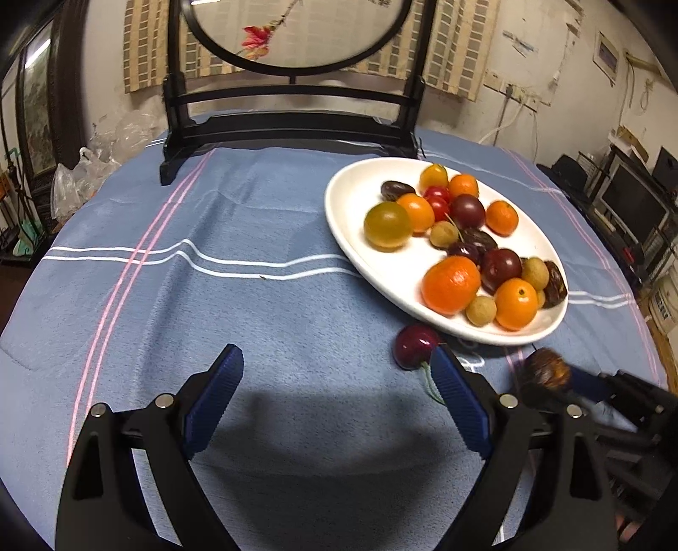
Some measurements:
Tell me how far into the scene the dark wooden screen stand located at <293, 114> sits, measured from the camera. Reply in plain English. Answer: The dark wooden screen stand located at <293, 114> has a depth from the camera of 12.2 inches.
Is the round table located at <126, 296> nearer the camera than the point at <223, 186> is? Reply YES or NO. Answer: YES.
For this image, determine the depth of the dark cherry located at <413, 346>. Reply in plain English. Answer: In this image, the depth of the dark cherry located at <413, 346> is roughly 5.6 inches.
From the viewpoint of this shot, is the point at <466, 414> under 2.2 inches away? Reply YES or NO. Answer: NO.
How far from the camera would you say the point at <326, 493> is? Reply in plain English. Answer: Relative to the camera, the point at <326, 493> sits at a depth of 4.0 inches.
Say the depth of the point at <454, 419>. Reply in plain English. Answer: The z-distance from the camera to the point at <454, 419> is 3.1 inches.
Give the depth of the point at <423, 484> relative to the camera. Reply in plain English. Answer: The point at <423, 484> sits 4.2 inches from the camera.
is the camera less than 4.5 inches away from the point at <322, 274>
Reply YES or NO. Answer: NO.
